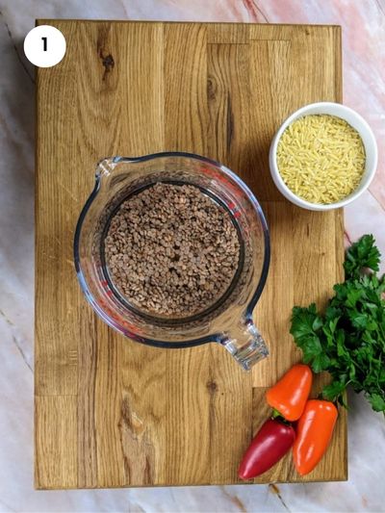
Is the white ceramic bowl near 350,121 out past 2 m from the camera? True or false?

false

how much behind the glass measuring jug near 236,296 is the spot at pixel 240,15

~0.22 m

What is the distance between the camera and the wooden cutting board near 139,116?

~0.87 m

